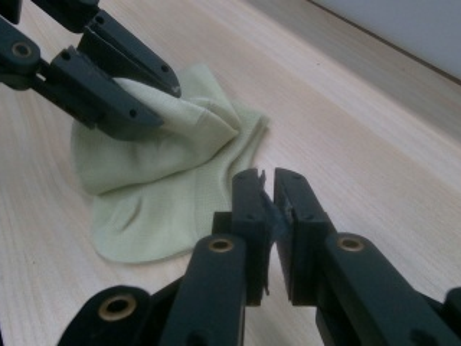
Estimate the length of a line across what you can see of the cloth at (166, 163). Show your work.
True size ≈ 8.9 cm
Edges: (81, 179), (255, 148)
Apparent size = √((255 - 81)² + (179 - 148)²) = 177 px
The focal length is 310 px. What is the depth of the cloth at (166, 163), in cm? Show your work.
Depth = focal length × true size / apparent size = 310 × 8.9 / 177 = 15.6 cm
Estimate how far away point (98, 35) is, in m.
0.118
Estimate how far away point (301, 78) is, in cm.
18.6
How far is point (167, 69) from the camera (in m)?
0.128
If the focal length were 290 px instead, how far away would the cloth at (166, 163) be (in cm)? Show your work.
Depth = focal length × true size / apparent size = 290 × 8.9 / 177 = 14.6 cm
